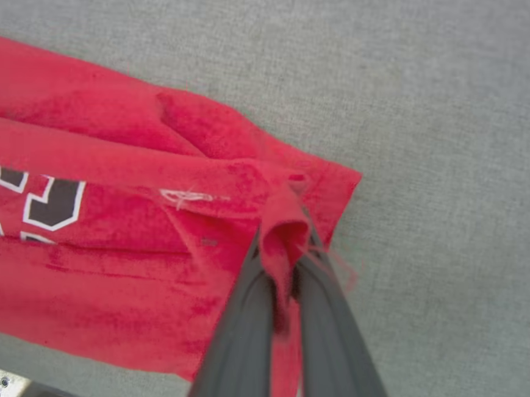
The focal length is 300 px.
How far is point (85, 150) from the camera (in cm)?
14.6
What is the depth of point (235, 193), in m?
0.144
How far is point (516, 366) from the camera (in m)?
0.163
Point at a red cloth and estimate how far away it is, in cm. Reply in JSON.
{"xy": [160, 178], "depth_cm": 14.7}
